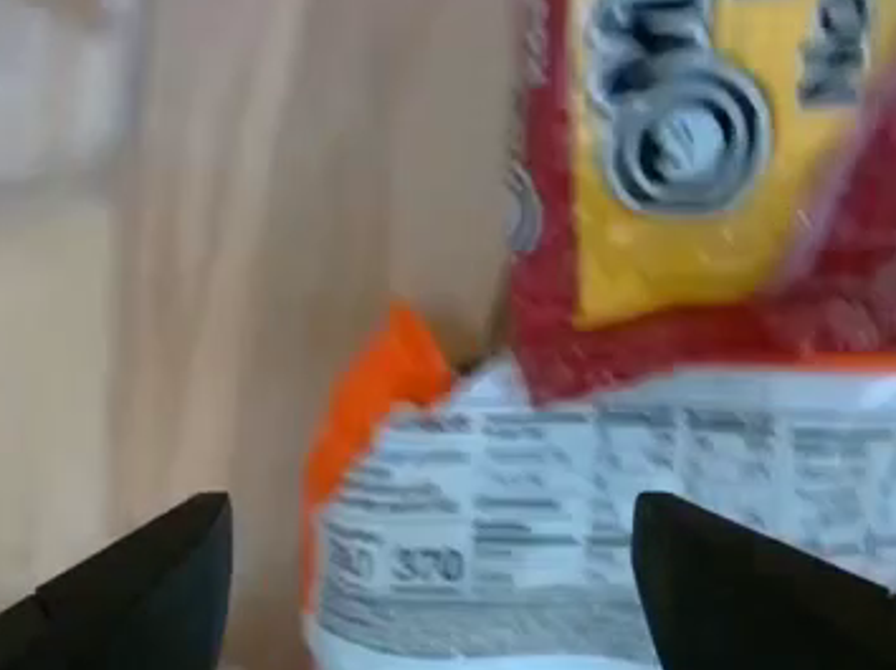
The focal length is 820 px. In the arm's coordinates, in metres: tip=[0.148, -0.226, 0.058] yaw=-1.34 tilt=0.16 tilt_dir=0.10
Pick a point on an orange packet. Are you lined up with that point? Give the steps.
Orange packet: pixel (515, 572)
Going straight down, the gripper lands at: (417, 479)
Offset right in the picture ≈ 0.017 m
Offset up in the picture ≈ -0.016 m
Picture right, in the arm's axes = (cos(yaw), sin(yaw)) = (cos(-1.34), sin(-1.34)) = (0.229, -0.973)
Picture up, in the arm's axes = (-sin(yaw), cos(yaw)) = (0.973, 0.229)
Move = offset right × picture right + offset up × picture up = 0.017 × (0.229, -0.973) + (-0.016) × (0.973, 0.229) = (-0.012, -0.020) m
Goal = tip + move = (0.148, -0.226) + (-0.012, -0.020) = (0.136, -0.246) m
Length of the move = √((-0.012)² + (-0.020)²) = 0.023 m
Lined up (within 0.02 m)? 0.023 ≥ 0.02, so no
